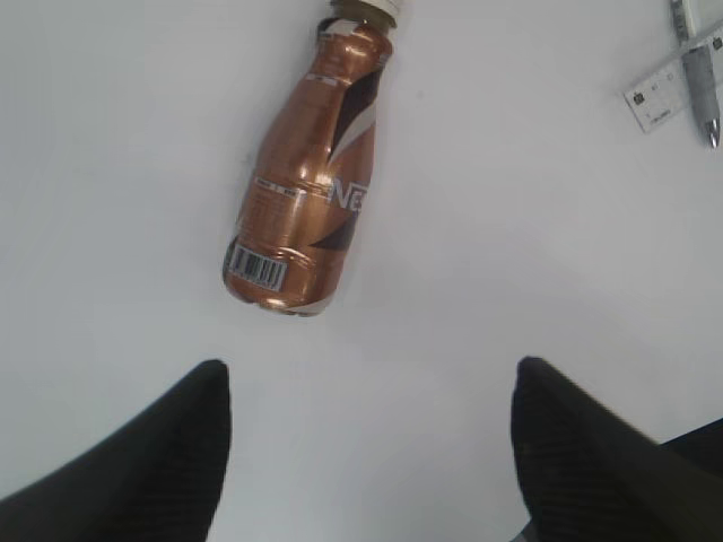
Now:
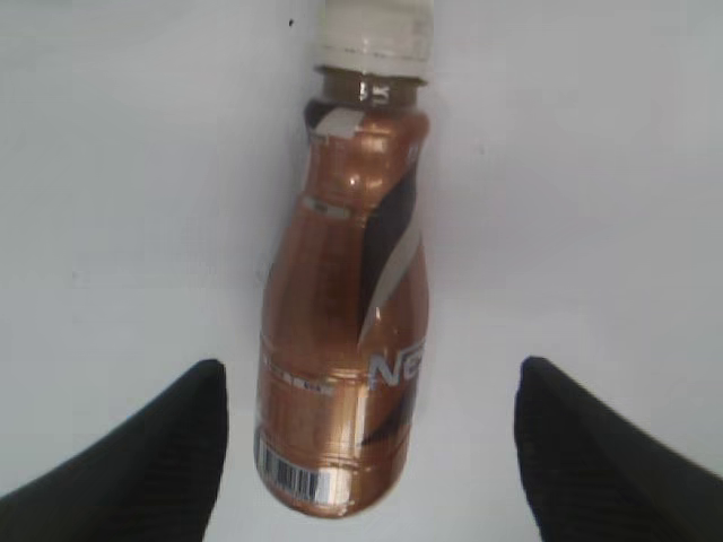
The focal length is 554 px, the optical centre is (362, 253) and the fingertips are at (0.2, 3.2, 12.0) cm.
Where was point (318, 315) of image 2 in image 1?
[304, 141]
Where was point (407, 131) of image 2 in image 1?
[381, 44]
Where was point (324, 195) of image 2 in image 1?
[323, 71]
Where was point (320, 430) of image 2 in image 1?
[287, 227]
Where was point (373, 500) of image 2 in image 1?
[310, 301]
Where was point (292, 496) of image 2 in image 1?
[253, 283]
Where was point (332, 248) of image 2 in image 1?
[321, 102]
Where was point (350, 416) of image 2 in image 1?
[310, 218]
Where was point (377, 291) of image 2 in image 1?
[345, 136]
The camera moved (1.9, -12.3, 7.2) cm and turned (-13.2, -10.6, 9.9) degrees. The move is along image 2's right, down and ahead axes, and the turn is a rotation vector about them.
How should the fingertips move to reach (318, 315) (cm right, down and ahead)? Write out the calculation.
Same point in image 1: (304, 141)
Lens distortion: small
Without the rotation = (304, 141) rotated by (13.2, 10.6, -9.9) degrees = (375, 4)
Shift in y = 4 - 315 = -311 px
Pixels from centre = 4 - 253 = -249 px
Depth = (focal length * move down - pixels from centre * move ahead) / shift = (554 * (-12.3) - (-249) * 7.2) / (-311) = (-6814.2 - (-1792.8)) / (-311) = -5021.4 / (-311) = 16.1 cm
Right of the camera = (x - centre x) * depth / focal length = (318 - 362) * 16.1 / 554 = -1.3 cm
Down from the camera = (y - centre y) * depth / focal length = (315 - 253) * 16.1 / 554 = 1.8 cm
Offset = (right, down, depth) - fingertips = (-1.3, 1.8, 16.1) - (0.2, 3.2, 12.0) = (-1.5, -1.4, 4.1) cm
Would the fingertips close on that exact spot? no
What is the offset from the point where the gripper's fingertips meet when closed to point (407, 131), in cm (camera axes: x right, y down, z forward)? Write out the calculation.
Same point in image 1: (381, 44)
Lens distortion: small
Without the rotation = (381, 44) rotated by (13.2, 10.6, -9.9) degrees = (440, -134)
Shift in y = -134 - 131 = -265 px
Pixels from centre = -134 - 253 = -387 px
Depth = (focal length * move down - pixels from centre * move ahead) / shift = (554 * (-12.3) - (-387) * 7.2) / (-265) = (-6814.2 - (-2786.4)) / (-265) = -4027.8 / (-265) = 15.2 cm
Right of the camera = (x - centre x) * depth / focal length = (407 - 362) * 15.2 / 554 = 1.2 cm
Down from the camera = (y - centre y) * depth / focal length = (131 - 253) * 15.2 / 554 = -3.3 cm
Offset = (right, down, depth) - fingertips = (1.2, -3.3, 15.2) - (0.2, 3.2, 12.0) = (1.0, -6.5, 3.2) cm
Would the fingertips close on that exact spot? no
